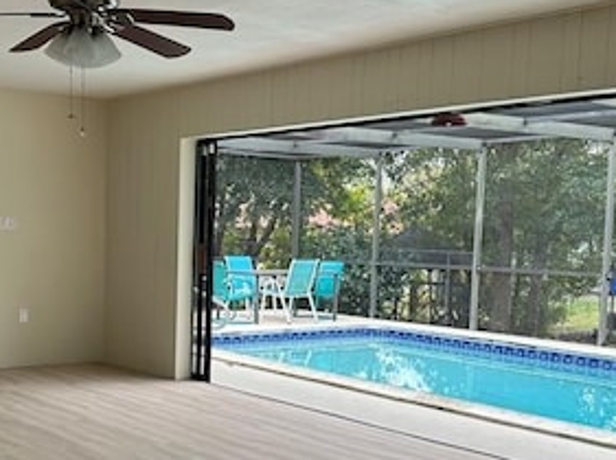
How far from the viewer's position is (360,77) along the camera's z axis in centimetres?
628

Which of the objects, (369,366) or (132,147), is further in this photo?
(369,366)

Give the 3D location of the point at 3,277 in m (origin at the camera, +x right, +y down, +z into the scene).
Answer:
(-2.63, 0.40, 7.91)

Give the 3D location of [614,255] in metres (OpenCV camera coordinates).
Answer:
(3.51, 0.32, 11.46)

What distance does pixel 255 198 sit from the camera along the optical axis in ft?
46.5

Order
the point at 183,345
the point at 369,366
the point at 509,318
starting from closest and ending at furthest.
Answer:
the point at 183,345 → the point at 369,366 → the point at 509,318

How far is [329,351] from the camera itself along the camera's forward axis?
10932 millimetres

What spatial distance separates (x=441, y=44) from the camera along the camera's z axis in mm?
5769

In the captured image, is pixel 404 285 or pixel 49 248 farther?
pixel 404 285

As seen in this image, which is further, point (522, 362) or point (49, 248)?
point (522, 362)

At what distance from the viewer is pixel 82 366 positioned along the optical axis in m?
8.16

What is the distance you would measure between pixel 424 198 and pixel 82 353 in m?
6.04

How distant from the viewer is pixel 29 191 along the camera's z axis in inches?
317

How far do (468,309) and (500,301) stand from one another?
0.40m

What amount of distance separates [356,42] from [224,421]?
2.52m

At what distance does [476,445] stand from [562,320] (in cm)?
626

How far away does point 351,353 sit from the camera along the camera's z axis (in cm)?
1085

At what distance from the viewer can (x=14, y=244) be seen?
798cm

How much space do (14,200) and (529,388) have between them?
4974 millimetres

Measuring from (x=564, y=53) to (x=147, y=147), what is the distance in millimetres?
3942

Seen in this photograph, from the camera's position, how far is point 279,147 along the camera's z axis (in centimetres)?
1127

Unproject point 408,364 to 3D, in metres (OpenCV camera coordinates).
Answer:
(1.06, 1.45, 10.18)

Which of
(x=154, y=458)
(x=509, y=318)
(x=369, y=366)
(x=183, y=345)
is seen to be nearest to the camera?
(x=154, y=458)
